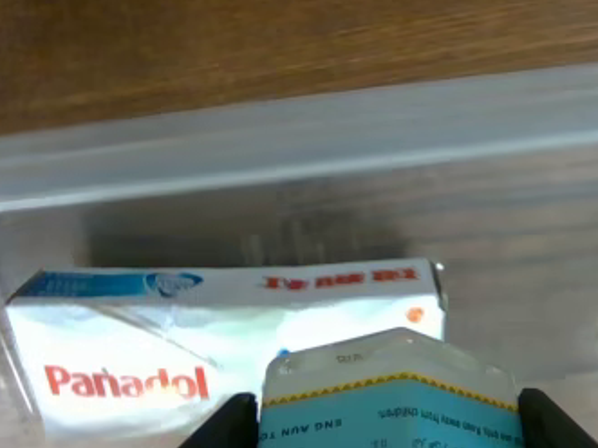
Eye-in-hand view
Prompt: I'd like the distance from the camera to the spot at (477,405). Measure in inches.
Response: 3.1 in

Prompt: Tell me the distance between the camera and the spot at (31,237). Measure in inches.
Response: 8.1 in

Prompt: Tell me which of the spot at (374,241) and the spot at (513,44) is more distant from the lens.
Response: the spot at (374,241)

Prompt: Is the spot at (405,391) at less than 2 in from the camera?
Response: no

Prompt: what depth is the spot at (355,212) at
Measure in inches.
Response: 7.5 in

